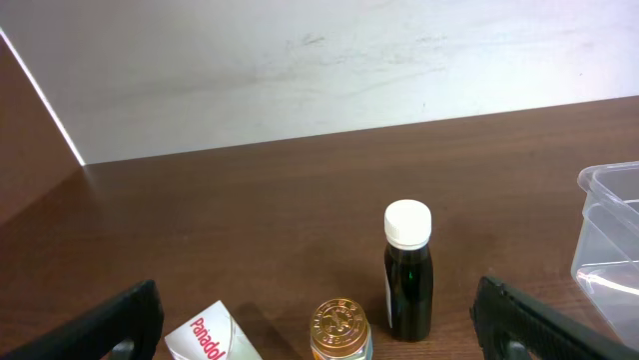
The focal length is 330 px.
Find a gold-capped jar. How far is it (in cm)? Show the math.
Position in the image: (339, 328)
Opposite edges: (311, 329), (369, 329)
Apparent size = 369 - 311 = 58 px
Real size: about 3.9 cm
Depth = focal length * real size / apparent size = 330 * 3.9 / 58 = 22.2 cm
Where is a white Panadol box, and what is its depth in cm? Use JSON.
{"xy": [209, 335], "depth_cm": 24.9}
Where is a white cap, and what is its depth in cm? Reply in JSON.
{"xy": [407, 223], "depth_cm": 20.6}
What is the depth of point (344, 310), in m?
0.223
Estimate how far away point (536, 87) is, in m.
0.566
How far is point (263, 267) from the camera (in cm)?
34.5
